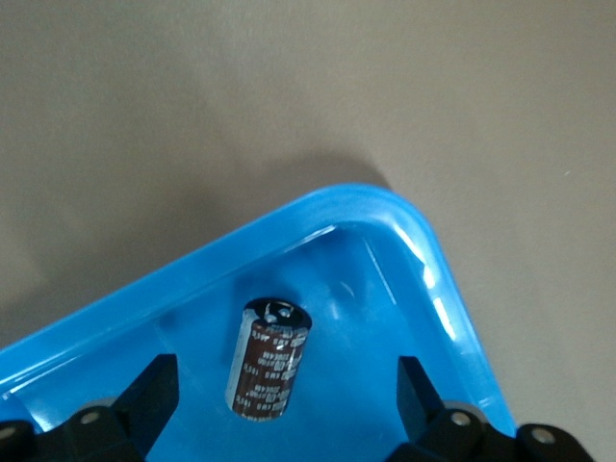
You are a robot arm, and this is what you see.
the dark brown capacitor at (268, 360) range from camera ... 15.1 cm.
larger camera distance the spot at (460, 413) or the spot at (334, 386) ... The spot at (334, 386).
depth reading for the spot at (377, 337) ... 18.4 cm.
